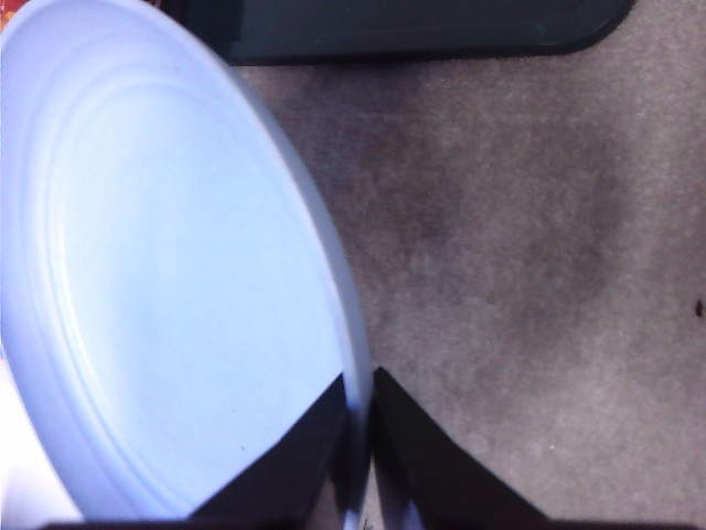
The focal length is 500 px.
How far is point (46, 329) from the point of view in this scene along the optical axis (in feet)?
0.727

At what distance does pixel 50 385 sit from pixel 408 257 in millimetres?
168

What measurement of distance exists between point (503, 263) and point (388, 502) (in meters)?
0.132

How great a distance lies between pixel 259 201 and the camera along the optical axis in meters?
0.136

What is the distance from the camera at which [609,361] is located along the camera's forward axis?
182 mm

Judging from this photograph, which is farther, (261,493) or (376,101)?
(376,101)

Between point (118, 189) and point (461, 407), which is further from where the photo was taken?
point (461, 407)

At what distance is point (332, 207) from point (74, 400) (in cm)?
14.5

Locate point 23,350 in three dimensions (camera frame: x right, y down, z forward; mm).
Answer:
(-149, 38, 220)

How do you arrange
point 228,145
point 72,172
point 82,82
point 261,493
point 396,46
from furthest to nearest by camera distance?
point 396,46, point 72,172, point 82,82, point 228,145, point 261,493

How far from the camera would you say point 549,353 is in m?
0.193

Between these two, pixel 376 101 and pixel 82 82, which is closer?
pixel 82 82

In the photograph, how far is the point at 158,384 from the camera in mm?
200

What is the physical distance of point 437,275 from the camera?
21.8 centimetres

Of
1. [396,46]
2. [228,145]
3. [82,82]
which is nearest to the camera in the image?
[228,145]

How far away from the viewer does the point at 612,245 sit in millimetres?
184

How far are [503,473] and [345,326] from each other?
0.136 metres

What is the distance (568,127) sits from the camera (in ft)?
0.641

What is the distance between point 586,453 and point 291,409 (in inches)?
4.43

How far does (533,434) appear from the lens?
19.4cm

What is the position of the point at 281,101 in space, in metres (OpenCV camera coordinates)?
(-0.043, -0.088, 0.269)

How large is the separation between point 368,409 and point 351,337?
0.058 ft

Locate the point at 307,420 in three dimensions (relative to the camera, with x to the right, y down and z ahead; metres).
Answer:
(-0.010, 0.029, 0.094)
